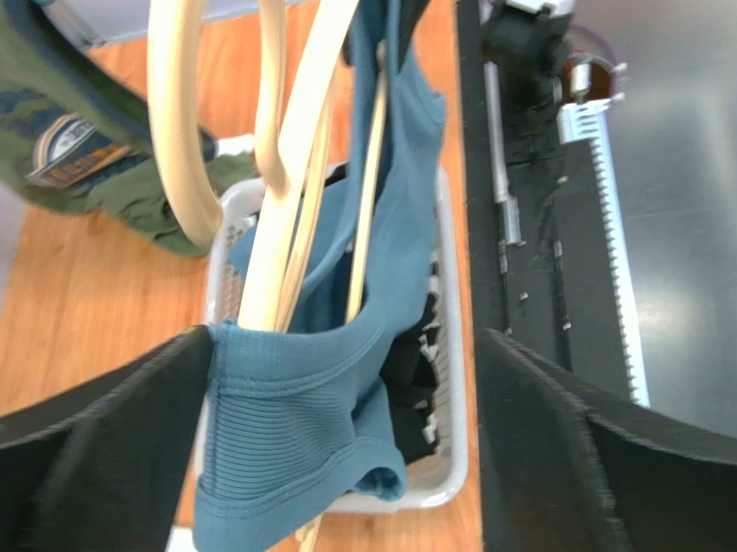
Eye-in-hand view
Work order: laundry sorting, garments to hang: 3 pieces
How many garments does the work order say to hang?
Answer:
The work order says to hang 3 pieces.
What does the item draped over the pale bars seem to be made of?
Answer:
Blue fabric
The basket located at (447, 461) — depth?
Answer:
approximately 44.3 centimetres
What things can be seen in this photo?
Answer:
There is a blue garment on pale hangers or bars, a white basket with dark cloth in it, a green item with a printed patch, a wood-look surface, and dark gripper and machine parts.
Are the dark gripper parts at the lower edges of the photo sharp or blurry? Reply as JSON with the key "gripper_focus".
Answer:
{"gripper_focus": "blurry"}
